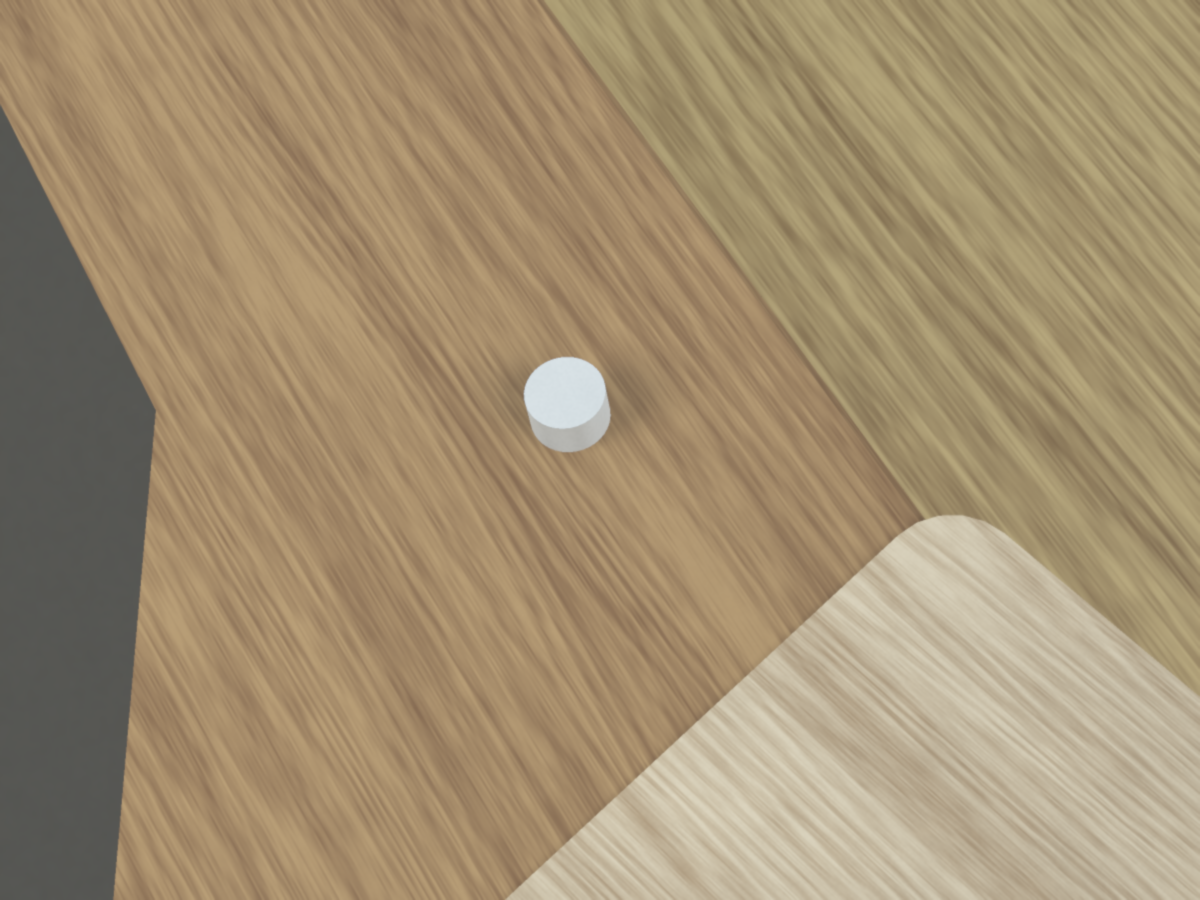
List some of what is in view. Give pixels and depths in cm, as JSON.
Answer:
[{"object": "cap", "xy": [567, 404], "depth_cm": 63.4}]

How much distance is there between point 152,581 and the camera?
25.08 inches

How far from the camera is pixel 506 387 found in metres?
0.652

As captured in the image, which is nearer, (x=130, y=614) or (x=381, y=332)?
(x=130, y=614)

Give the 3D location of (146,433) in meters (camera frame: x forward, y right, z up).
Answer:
(0.492, -0.082, 0.003)

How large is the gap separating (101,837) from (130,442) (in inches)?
2.84

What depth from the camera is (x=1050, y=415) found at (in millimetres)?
1534

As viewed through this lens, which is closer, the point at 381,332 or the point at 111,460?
the point at 111,460

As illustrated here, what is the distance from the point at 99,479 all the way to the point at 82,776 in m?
0.051

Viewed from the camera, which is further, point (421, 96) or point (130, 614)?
point (421, 96)

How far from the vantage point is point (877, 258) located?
1.595 m

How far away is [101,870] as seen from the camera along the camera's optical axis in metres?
0.449

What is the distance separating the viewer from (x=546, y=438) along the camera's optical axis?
63.9 centimetres

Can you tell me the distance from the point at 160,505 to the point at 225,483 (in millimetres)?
16

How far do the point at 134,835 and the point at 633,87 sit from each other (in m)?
1.115

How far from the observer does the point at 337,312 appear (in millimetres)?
667

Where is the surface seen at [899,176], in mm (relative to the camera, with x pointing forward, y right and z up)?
(1621, 178, 163)

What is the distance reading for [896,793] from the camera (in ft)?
1.944
